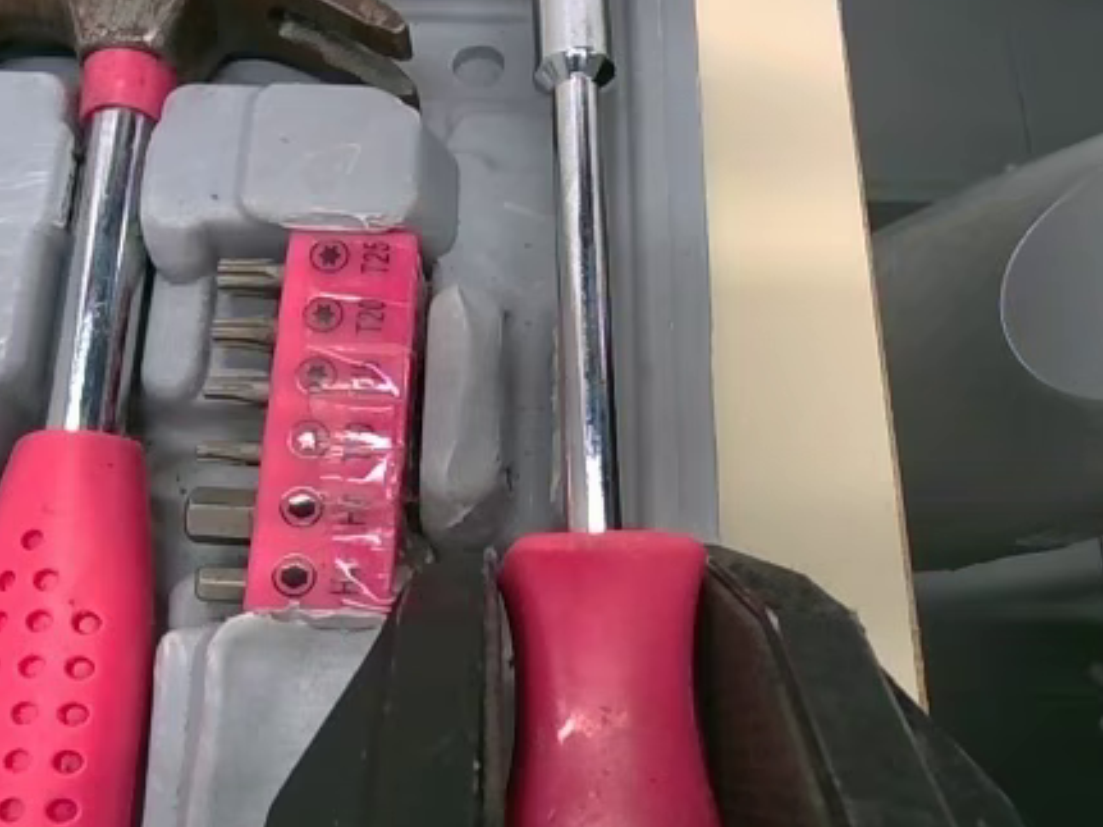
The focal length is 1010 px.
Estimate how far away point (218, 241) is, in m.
0.121
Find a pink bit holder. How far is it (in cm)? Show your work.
Pixel: (323, 418)
Endpoints: (268, 414), (410, 429)
Size in the image = sqrt((410 - 268)^2 + (429 - 414)^2) = 143 px
Actual size: about 1.6 cm
Distance = focal length * actual size / size in the image = 1010 * 1.6 / 143 = 11.3 cm
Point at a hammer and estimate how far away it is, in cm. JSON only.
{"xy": [72, 638], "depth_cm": 10.3}
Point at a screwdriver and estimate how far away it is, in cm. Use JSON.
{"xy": [582, 252], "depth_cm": 11.1}
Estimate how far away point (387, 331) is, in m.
0.115
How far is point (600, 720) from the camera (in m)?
0.080
